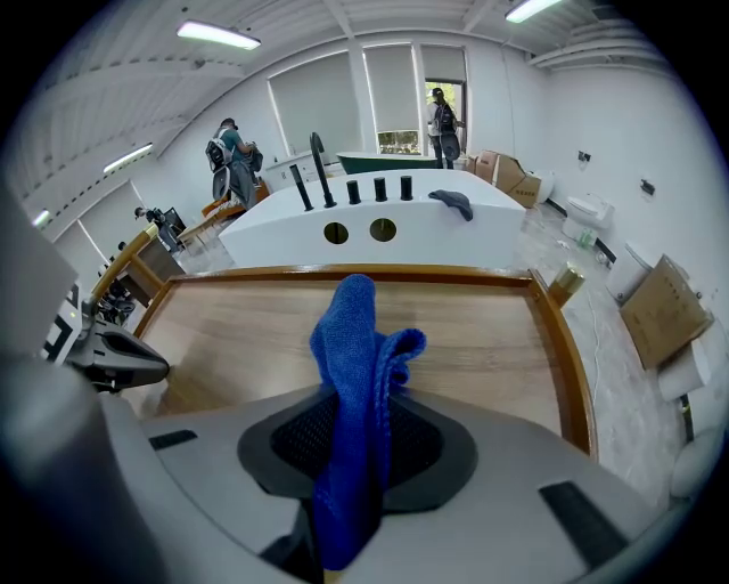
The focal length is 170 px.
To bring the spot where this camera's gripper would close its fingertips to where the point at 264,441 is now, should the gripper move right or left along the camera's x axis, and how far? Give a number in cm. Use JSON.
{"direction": "left", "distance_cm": 2.5}

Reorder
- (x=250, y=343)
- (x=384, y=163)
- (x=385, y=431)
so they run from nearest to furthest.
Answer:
1. (x=385, y=431)
2. (x=250, y=343)
3. (x=384, y=163)

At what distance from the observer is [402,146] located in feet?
8.075

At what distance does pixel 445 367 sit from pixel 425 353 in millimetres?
17

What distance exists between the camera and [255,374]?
128 mm

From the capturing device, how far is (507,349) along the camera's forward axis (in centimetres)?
10.3

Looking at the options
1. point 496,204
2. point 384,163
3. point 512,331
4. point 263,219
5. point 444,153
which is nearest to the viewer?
point 512,331

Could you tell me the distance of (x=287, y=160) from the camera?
2.318 metres

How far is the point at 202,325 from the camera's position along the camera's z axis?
6.89 inches

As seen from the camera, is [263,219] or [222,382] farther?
[263,219]

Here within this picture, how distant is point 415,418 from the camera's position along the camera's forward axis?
66 millimetres

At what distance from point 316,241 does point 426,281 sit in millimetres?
690

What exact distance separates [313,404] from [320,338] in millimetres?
43

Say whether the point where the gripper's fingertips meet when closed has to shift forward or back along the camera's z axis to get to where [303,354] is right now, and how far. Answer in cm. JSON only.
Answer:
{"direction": "forward", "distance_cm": 2.6}

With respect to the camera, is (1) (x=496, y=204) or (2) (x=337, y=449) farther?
(1) (x=496, y=204)

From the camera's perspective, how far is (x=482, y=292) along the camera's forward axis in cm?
13.6

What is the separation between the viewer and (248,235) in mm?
742

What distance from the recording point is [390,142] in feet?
7.942

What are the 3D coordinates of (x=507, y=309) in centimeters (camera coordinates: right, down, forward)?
(12.3, 0.7, 12.1)

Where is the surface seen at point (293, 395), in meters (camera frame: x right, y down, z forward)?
(-0.036, 0.049, 0.081)

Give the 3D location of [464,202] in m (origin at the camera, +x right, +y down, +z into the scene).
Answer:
(0.364, -0.355, 0.515)

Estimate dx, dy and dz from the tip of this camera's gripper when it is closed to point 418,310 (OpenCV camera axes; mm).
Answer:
(53, -46, 31)

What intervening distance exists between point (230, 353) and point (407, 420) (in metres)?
0.170

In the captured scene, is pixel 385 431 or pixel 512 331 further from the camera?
pixel 512 331

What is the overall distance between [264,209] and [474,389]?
45.21 inches

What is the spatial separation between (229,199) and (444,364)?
4829 millimetres

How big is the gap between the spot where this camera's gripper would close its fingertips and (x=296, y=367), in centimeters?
4.9
